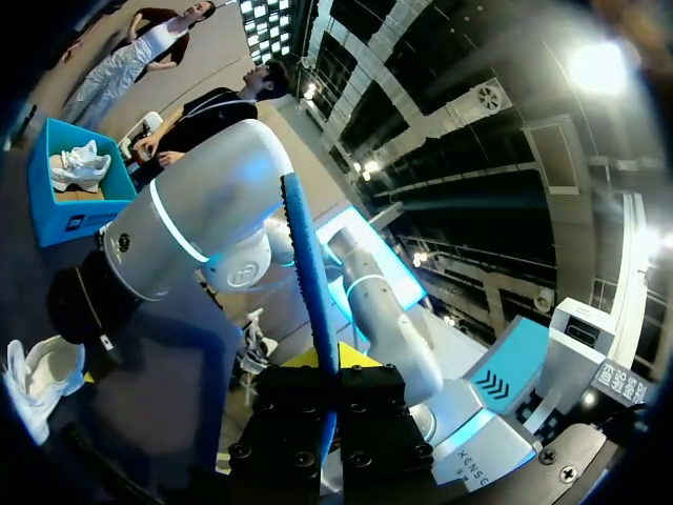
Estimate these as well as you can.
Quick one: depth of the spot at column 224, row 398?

approximately 534 mm

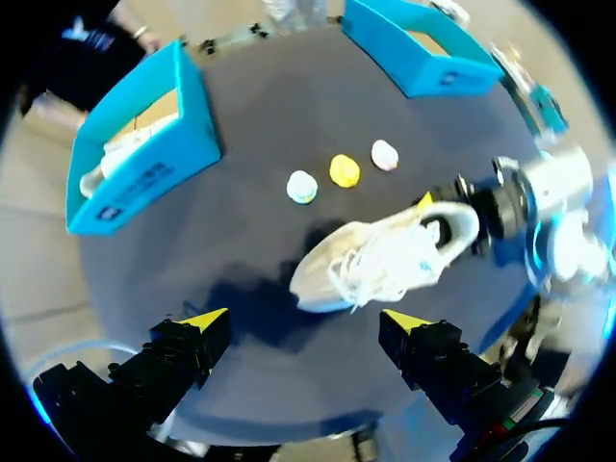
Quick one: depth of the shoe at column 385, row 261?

approximately 214 mm

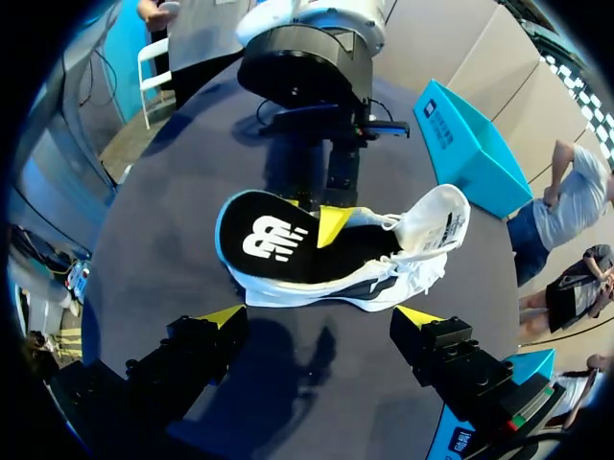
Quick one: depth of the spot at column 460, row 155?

approximately 322 mm

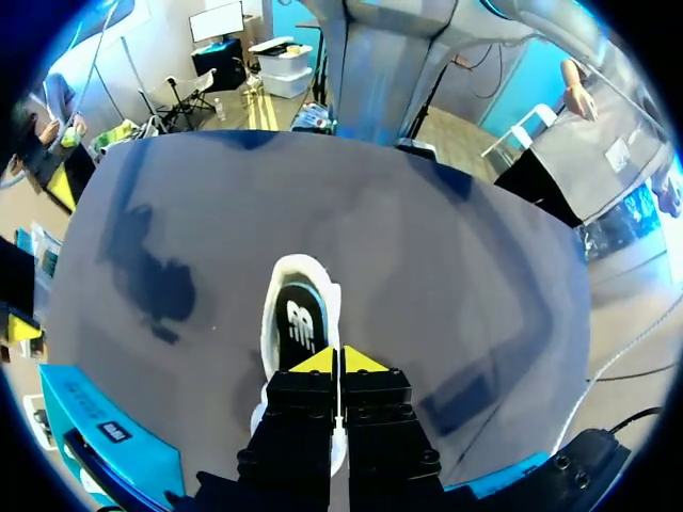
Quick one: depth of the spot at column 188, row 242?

approximately 317 mm

